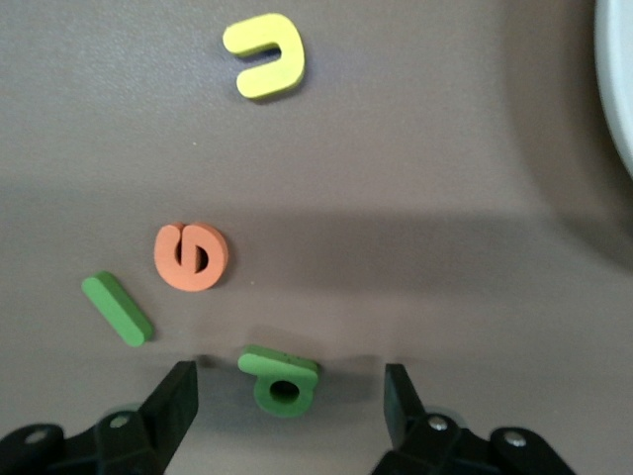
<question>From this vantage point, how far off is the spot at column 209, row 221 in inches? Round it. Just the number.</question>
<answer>6</answer>
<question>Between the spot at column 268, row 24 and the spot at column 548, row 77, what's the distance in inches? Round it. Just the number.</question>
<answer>4</answer>
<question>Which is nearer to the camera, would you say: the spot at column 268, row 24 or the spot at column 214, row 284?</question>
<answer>spot at column 268, row 24</answer>
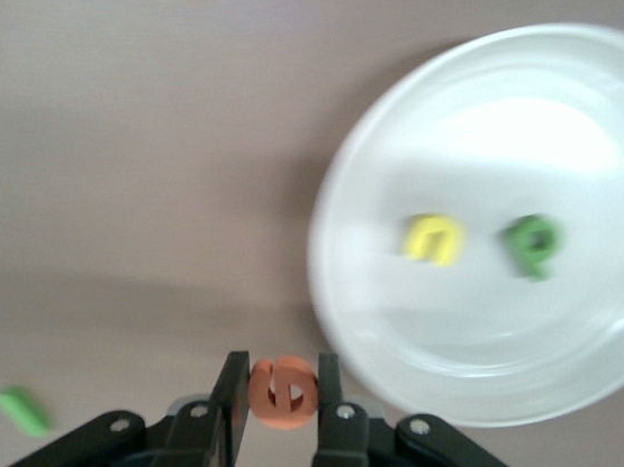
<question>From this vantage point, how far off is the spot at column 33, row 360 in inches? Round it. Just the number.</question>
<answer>9</answer>
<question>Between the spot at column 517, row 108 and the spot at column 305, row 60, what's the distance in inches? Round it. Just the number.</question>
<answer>4</answer>
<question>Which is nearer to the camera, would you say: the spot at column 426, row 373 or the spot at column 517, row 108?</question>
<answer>spot at column 517, row 108</answer>
